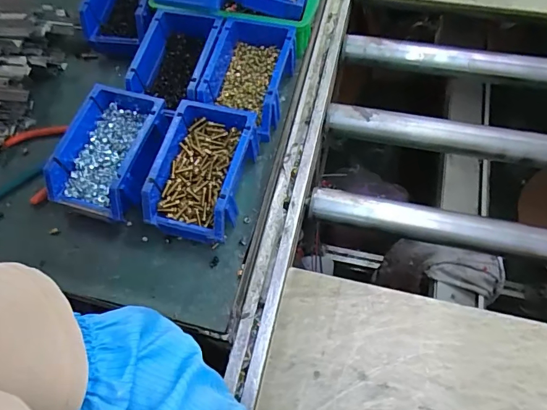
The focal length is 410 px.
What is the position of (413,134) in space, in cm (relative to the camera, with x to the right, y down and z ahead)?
(21.1, -10.7, 61.1)

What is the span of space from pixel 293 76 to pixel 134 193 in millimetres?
293

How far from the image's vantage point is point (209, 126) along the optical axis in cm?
52.3

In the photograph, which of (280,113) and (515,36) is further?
(515,36)

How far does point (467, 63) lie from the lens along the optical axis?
65.5 centimetres

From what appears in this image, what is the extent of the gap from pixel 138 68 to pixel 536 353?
60.0cm

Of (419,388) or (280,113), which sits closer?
(419,388)

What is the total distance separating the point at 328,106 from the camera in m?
0.627

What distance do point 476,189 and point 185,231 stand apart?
0.620 metres

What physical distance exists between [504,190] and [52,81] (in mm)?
1347

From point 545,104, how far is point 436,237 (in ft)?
2.819

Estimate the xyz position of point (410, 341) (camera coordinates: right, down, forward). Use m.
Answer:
(0.156, 0.154, 0.466)

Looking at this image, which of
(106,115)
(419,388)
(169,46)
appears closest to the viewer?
(419,388)

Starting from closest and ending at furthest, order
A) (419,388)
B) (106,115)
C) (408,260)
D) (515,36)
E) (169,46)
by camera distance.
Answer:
(419,388)
(106,115)
(169,46)
(408,260)
(515,36)

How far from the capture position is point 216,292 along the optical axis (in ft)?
1.591

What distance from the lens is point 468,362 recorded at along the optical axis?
45.4cm

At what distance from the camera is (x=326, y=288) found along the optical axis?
1.631 ft

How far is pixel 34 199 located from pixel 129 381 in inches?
14.09

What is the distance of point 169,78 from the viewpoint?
0.596 metres

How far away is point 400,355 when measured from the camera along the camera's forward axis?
0.461m

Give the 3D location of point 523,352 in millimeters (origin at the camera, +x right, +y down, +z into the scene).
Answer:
(276, 163, 455)

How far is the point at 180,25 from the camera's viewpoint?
603 mm

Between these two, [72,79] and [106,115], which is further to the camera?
[72,79]
